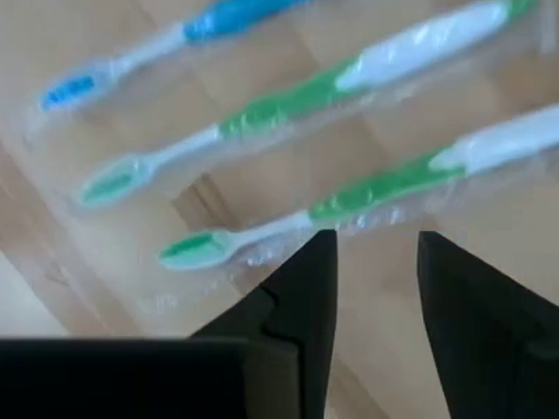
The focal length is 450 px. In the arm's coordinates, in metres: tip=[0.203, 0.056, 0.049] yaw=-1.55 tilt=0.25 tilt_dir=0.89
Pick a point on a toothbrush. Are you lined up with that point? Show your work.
Toothbrush: at (508, 141)
Where the gripper would land: (396, 188)
Offset right in the image ~ 0.038 m
Offset up in the image ~ 0.019 m
Image right, in the arm's axes = (cos(yaw), sin(yaw)) = (cos(-1.55), sin(-1.55)) = (0.021, -1.000)
Image up, in the arm's axes = (-sin(yaw), cos(yaw)) = (1.000, 0.021)
Move = offset right * image right + offset up * image up = 0.038 * (0.021, -1.000) + 0.019 * (1.000, 0.021) = (0.020, -0.038) m
Goal = tip + move = (0.203, 0.056) + (0.020, -0.038) = (0.223, 0.018) m
Length of the move = sqrt(0.020**2 + (-0.038)**2) = 0.043 m
Lined up (within 0.02 m)? 0.043 >= 0.02, so no
